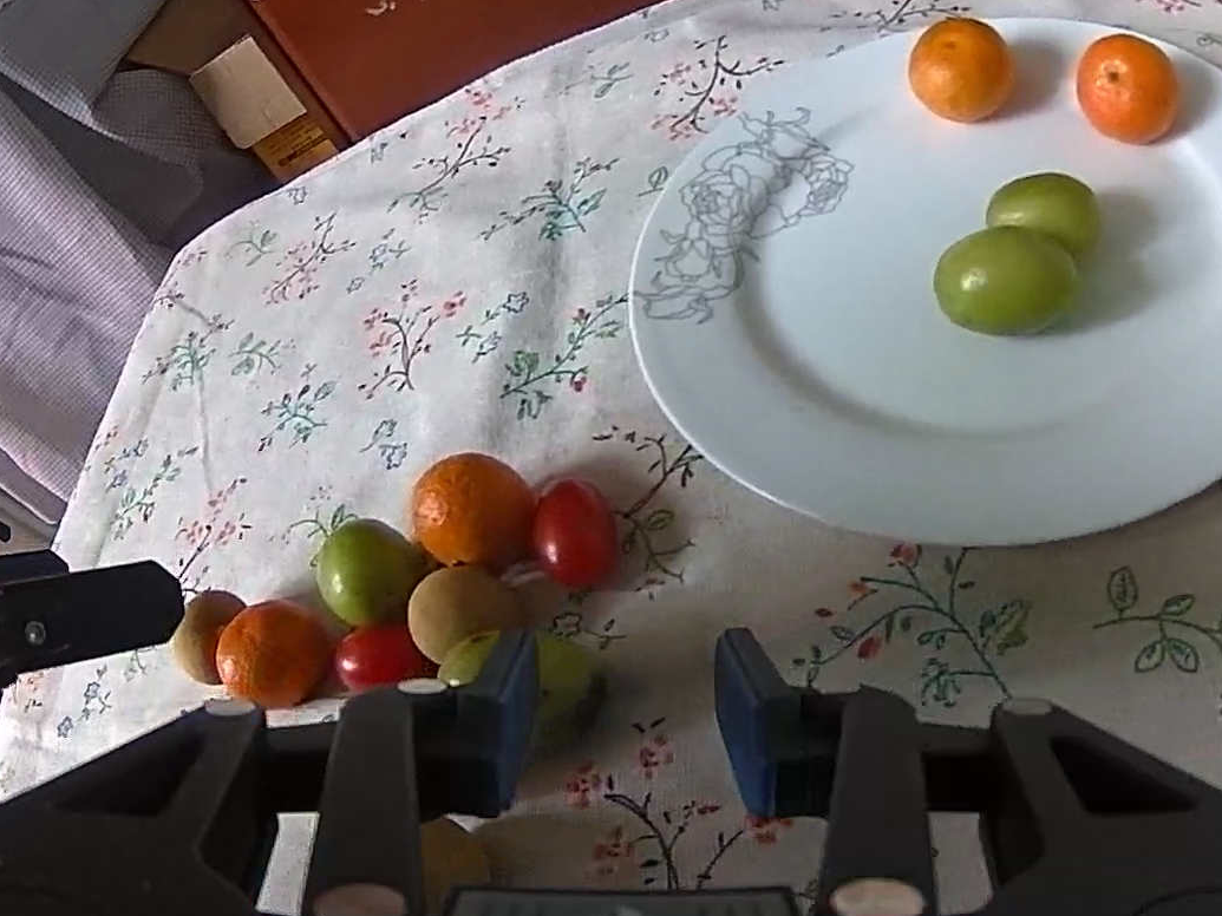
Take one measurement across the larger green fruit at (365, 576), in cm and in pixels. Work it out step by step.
True size ≈ 2.9 cm
Endpoints: (342, 619), (392, 528)
Size in pixels = sqrt((392 - 342)^2 + (619 - 528)^2) = 104 px
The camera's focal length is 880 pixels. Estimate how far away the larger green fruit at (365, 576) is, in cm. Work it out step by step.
Depth = focal length * true size / size in pixels = 880 * 2.9 / 104 = 24.5 cm
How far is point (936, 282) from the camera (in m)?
0.21
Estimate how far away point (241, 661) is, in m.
0.23
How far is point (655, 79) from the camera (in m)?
0.34
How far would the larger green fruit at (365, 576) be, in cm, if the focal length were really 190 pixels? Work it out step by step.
Depth = focal length * true size / size in pixels = 190 * 2.9 / 104 = 5.3 cm
